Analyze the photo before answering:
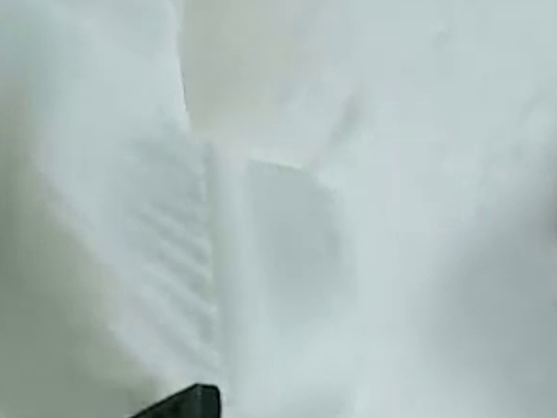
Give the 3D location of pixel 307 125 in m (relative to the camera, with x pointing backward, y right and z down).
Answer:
(-0.222, 0.008, -0.021)

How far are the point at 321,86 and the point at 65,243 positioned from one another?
76mm

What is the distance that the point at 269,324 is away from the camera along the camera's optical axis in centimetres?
21.9

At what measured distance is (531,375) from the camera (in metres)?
0.229

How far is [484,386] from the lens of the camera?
0.227m

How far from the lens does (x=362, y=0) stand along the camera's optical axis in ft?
0.740

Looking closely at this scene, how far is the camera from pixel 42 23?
0.213 m

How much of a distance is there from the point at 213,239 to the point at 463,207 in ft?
0.219

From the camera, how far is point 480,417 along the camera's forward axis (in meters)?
0.226

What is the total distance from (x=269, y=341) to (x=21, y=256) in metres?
0.065

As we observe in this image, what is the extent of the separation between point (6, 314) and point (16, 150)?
0.040 m

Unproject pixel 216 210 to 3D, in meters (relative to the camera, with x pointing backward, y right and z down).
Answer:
(-0.218, -0.016, 0.001)

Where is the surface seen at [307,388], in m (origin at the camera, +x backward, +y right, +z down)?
(-0.219, 0.008, 0.047)

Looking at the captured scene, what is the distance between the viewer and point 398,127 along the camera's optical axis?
22.6 centimetres

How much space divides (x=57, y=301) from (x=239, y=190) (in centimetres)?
5.3

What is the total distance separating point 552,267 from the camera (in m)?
0.231

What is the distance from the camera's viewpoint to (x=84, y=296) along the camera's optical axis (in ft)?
0.680
